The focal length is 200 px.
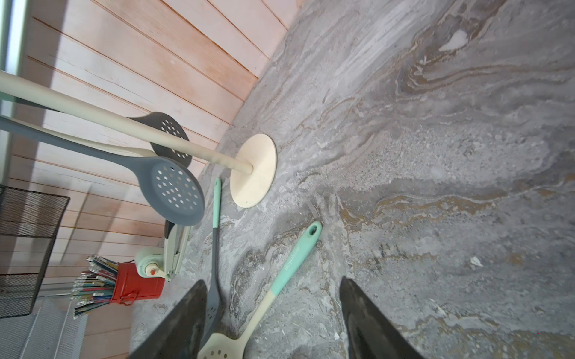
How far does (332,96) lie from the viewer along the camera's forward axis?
292 mm

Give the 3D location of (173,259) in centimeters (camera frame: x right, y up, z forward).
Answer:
(-26.4, -19.8, 51.8)

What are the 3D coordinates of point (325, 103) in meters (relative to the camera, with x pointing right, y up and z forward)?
(0.074, 0.101, 0.298)

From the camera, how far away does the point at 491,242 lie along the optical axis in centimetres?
14.7

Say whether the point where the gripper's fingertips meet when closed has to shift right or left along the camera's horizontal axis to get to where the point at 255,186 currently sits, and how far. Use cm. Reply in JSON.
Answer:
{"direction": "left", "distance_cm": 3.8}

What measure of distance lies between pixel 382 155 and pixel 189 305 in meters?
0.218

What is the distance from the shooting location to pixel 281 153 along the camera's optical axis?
34.5 cm

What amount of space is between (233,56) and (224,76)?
46 mm

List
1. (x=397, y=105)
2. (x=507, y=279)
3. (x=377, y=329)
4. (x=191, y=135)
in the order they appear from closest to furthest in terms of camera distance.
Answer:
1. (x=377, y=329)
2. (x=507, y=279)
3. (x=397, y=105)
4. (x=191, y=135)

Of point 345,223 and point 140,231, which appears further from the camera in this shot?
point 140,231

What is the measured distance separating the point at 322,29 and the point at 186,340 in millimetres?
414

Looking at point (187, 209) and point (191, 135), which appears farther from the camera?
point (191, 135)

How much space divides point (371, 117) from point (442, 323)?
19.3cm

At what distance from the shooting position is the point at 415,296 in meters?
0.171

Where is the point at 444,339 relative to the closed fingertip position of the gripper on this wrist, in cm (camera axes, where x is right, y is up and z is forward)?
(12.8, -6.5, 5.8)

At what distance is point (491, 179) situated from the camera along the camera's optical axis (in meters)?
0.155

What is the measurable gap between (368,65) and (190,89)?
38.4 centimetres

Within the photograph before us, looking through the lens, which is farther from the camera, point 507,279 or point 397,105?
point 397,105

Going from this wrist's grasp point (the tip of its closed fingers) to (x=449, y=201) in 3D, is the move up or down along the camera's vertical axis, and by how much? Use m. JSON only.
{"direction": "up", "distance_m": 0.031}

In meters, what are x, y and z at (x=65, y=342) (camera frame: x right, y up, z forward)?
(-0.630, -0.464, 0.602)

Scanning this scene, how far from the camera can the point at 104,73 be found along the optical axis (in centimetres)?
40.3

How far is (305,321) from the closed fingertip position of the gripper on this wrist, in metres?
0.184

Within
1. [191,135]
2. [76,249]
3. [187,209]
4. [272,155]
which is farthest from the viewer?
[76,249]

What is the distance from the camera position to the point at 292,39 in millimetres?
403

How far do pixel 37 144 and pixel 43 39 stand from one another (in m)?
0.221

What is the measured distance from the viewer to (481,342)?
13.9 centimetres

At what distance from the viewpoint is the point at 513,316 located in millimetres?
133
